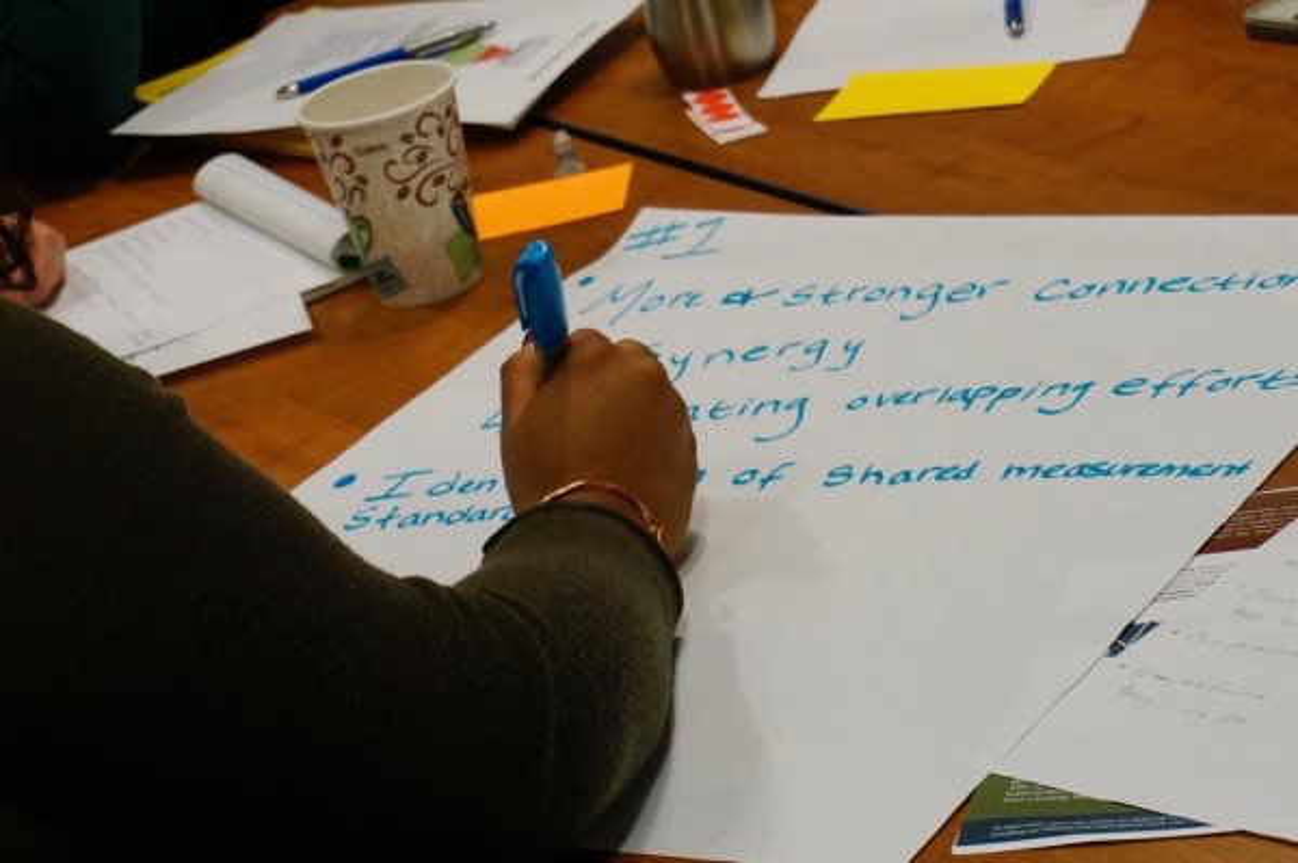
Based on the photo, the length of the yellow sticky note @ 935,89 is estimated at five inches.
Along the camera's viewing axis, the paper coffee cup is thirty-nine inches out.
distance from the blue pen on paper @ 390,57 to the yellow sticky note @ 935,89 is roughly thirteen inches
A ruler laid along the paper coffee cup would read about four inches.
